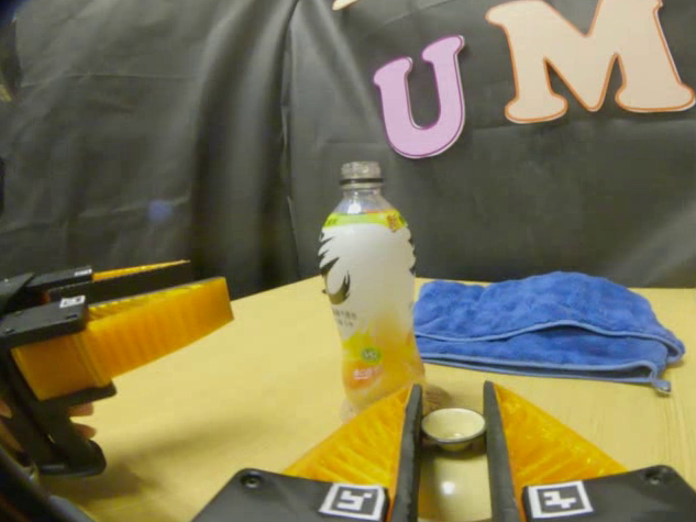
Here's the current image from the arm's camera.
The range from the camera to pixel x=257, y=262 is 109 cm.
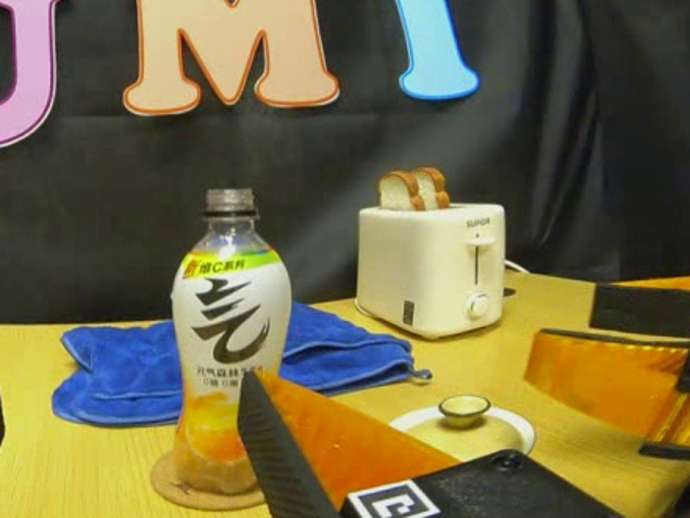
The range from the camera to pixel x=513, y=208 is 92 cm.
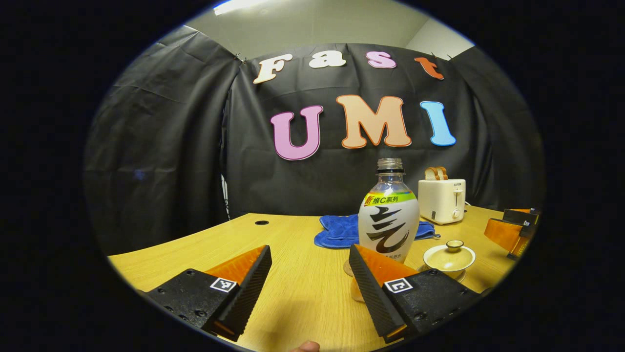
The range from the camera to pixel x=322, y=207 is 75 cm.
